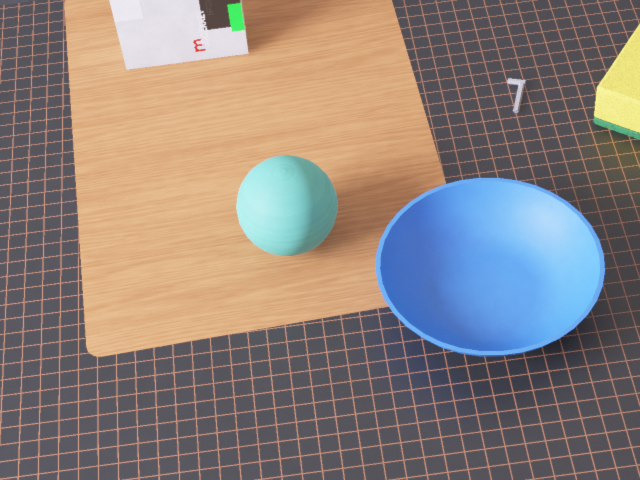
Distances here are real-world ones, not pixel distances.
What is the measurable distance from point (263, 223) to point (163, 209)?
0.111m

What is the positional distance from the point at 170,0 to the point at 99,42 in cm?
9.9

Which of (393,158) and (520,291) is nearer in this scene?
(520,291)

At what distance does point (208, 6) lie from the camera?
106.8 cm

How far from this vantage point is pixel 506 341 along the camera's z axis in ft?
2.973

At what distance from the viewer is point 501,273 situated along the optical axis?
0.945 metres

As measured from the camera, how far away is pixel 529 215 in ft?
3.138

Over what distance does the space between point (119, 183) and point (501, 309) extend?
0.978ft

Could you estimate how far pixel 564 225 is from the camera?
942mm

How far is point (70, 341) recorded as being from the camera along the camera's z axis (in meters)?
0.942

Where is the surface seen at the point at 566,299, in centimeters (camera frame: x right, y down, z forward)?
(16.0, 3.9, 91.8)

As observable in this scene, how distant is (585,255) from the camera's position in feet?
3.031

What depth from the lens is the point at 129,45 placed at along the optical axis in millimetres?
1088

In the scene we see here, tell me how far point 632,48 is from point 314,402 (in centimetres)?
36.0

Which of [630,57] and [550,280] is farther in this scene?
[630,57]

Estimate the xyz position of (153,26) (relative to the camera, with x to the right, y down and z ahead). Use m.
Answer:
(-0.127, -0.163, 1.076)
